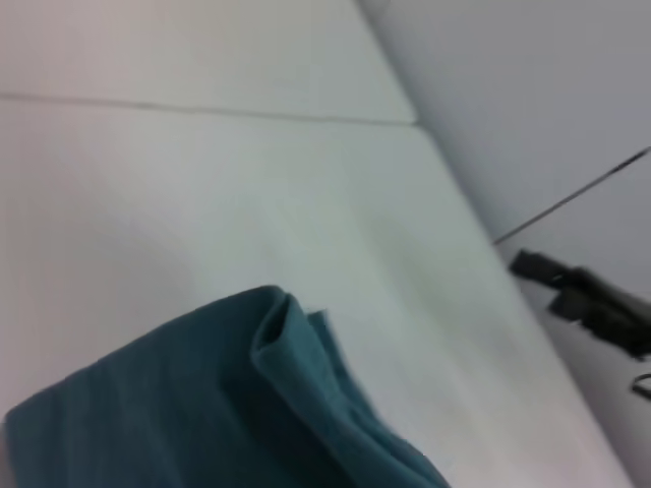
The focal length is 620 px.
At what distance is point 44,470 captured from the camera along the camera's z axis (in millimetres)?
325

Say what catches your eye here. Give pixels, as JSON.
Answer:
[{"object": "blue shirt", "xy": [253, 408]}]

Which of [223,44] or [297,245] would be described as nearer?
[297,245]

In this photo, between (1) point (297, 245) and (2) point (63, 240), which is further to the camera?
(1) point (297, 245)

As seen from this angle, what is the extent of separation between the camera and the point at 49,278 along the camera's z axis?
390mm

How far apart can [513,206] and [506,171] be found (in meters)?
0.05

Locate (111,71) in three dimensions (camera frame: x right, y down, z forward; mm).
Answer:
(-172, -147, 519)

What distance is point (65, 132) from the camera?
45.7 centimetres

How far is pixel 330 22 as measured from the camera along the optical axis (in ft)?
2.78

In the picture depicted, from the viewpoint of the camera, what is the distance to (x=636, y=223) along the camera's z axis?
757 millimetres

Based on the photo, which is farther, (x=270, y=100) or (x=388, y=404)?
(x=270, y=100)

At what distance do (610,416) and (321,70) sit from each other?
0.57m

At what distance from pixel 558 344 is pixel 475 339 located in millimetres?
208

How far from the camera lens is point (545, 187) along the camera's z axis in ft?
2.69

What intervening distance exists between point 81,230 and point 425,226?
43.0 cm

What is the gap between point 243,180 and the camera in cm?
56.2

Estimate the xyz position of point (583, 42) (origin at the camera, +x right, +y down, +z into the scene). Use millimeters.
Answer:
(325, -254, 768)

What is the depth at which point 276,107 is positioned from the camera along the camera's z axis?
0.66 meters
